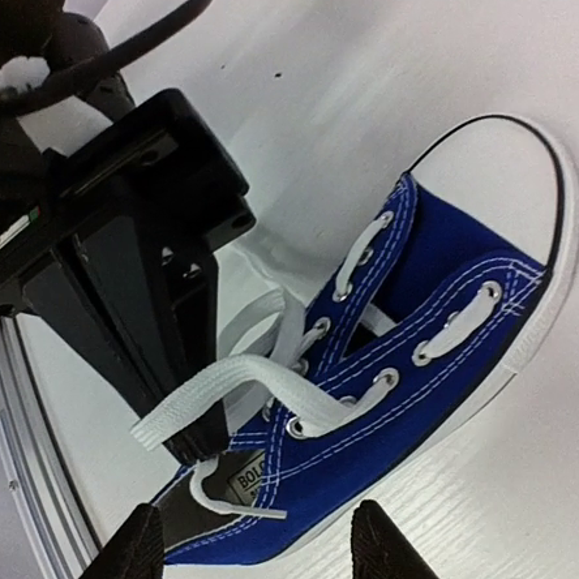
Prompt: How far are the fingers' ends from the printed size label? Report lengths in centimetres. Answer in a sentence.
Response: I'd put it at 7.1 cm.

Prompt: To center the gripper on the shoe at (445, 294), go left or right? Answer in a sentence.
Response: I'm going with right.

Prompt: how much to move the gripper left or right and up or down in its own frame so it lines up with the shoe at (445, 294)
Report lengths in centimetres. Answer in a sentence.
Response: Move the gripper 6.2 cm right and 2.3 cm up.

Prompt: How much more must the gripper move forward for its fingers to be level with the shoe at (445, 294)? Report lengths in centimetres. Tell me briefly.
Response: Approximately 6.9 cm.

